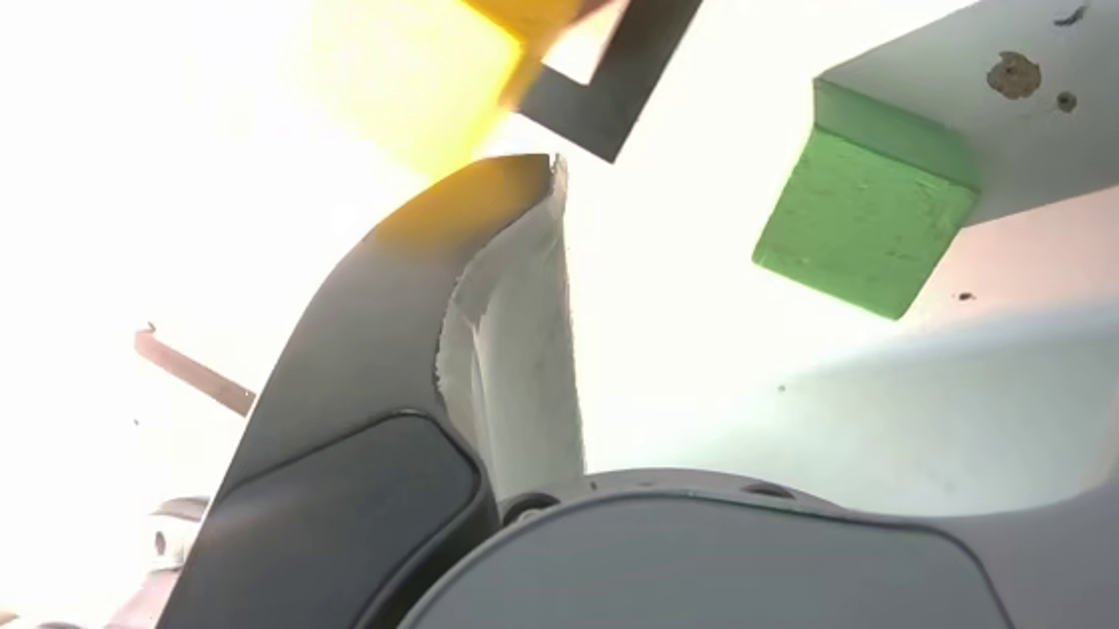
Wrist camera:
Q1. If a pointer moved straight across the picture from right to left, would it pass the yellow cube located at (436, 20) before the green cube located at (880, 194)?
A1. No.

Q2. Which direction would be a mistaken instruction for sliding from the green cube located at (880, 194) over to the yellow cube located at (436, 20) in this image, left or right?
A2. Right.

